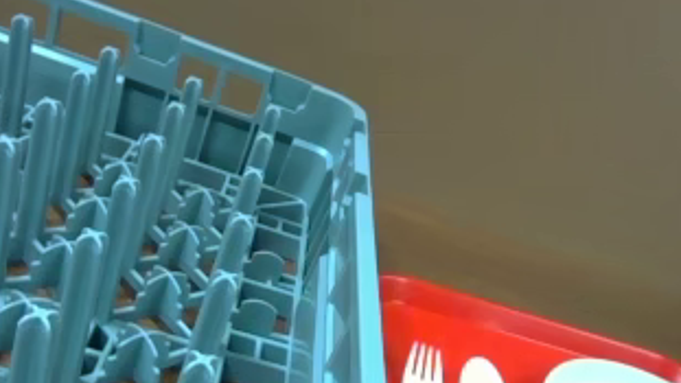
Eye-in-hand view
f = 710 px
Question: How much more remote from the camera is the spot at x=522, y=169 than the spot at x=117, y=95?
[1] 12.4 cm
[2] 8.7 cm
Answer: 1

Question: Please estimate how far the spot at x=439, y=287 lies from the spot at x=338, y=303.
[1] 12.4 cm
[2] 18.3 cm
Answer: 2

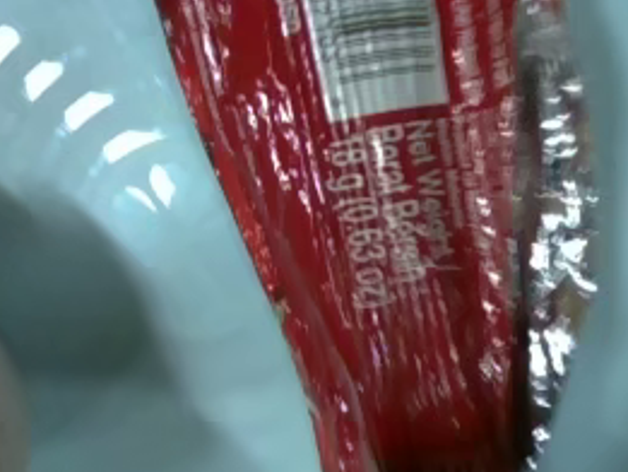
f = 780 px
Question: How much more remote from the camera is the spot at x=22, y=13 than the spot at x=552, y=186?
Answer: 2.4 cm.

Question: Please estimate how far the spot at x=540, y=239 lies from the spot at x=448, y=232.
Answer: 1.2 cm.

